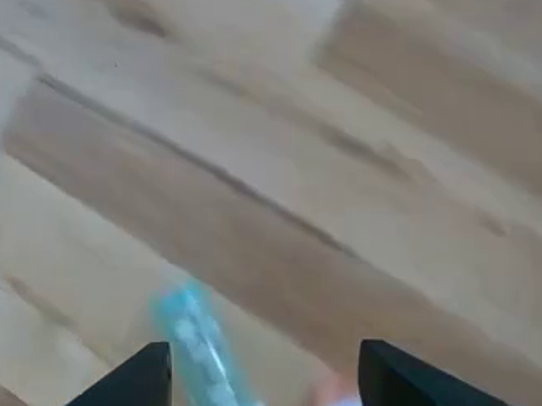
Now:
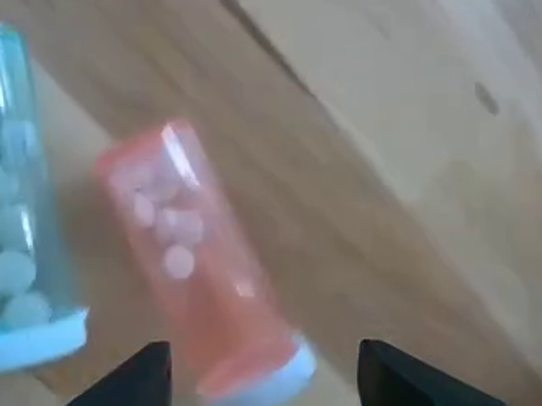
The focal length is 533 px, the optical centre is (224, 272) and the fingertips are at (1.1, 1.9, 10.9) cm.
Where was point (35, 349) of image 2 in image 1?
out of view
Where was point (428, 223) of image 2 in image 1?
[468, 316]
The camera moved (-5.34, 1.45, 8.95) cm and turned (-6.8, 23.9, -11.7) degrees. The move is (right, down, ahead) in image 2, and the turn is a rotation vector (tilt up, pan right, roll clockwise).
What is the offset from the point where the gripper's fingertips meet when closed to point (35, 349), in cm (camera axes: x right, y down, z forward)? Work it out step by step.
In image 1: out of view, so can't triangulate
Depth ≈ 10.4 cm
Right of the camera = (x - centre x) * depth / focal length = (35 - 224) * 10.4 / 533 = -3.7 cm
Down from the camera = (y - centre y) * depth / focal length = (349 - 272) * 10.4 / 533 = 1.5 cm
Offset = (right, down, depth) - fingertips = (-3.7, 1.5, 10.4) - (1.1, 1.9, 10.9) = (-4.8, -0.4, -0.5) cm
Between the fingers? maybe
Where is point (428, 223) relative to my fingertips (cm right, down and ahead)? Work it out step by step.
In image 1: (468, 316)
Lens distortion: small
Without the rotation = (468, 316) rotated by (6.8, -23.9, 11.7) degrees = (225, 274)
Disparity in x = 225 - 428 = -203 px
Pixels from centre = 225 - 224 = 1 px
Depth = (focal length * move right - pixels from centre * move ahead) / disparity = (533 * (-5.34) - 1 * 8.95) / (-203) = (-2846.22 - 8.95) / (-203) = -2855.17 / (-203) = 14.1 cm
Right of the camera = (x - centre x) * depth / focal length = (428 - 224) * 14.1 / 533 = 5.4 cm
Down from the camera = (y - centre y) * depth / focal length = (223 - 272) * 14.1 / 533 = -1.3 cm
Offset = (right, down, depth) - fingertips = (5.4, -1.3, 14.1) - (1.1, 1.9, 10.9) = (4.3, -3.2, 3.2) cm
Between the fingers? no
